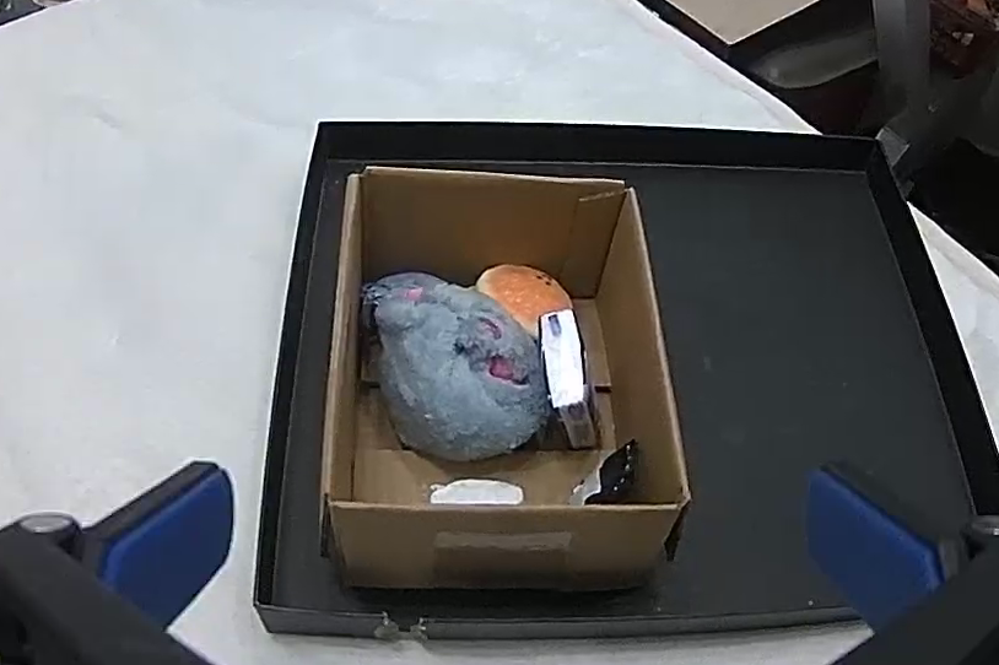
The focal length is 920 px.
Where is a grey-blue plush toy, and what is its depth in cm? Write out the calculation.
Location: (454, 376)
Edges: (443, 279), (471, 462)
Apparent size = √((471 - 443)² + (462 - 279)²) = 185 px
Actual size ≈ 8.9 cm
Distance from the camera = focal length × actual size / apparent size = 920 × 8.9 / 185 = 44.3 cm
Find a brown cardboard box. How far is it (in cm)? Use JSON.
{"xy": [502, 545], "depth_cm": 36.2}
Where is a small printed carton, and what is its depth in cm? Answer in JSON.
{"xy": [565, 363], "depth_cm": 41.8}
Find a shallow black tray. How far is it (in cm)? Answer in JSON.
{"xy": [793, 344], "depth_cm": 53.3}
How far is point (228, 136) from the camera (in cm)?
62.8
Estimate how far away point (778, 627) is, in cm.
41.4
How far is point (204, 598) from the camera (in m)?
0.40
